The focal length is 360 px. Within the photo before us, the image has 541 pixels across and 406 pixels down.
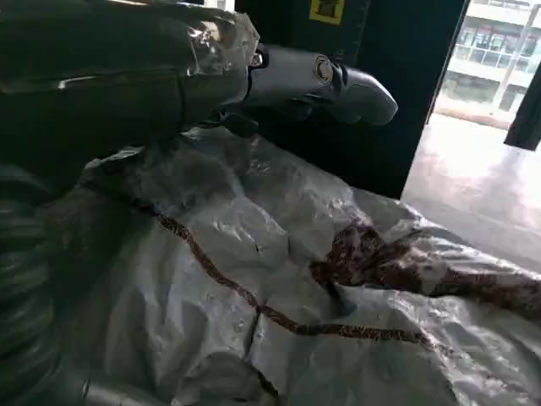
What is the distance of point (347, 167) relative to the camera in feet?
0.863

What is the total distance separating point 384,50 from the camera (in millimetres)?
219

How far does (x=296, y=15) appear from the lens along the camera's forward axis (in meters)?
0.235

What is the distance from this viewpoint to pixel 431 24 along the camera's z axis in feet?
0.668

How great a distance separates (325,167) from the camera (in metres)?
0.271

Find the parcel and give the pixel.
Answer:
[340,280]

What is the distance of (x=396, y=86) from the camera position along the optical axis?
22.5cm

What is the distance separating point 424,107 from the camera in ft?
0.741

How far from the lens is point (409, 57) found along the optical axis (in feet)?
0.706
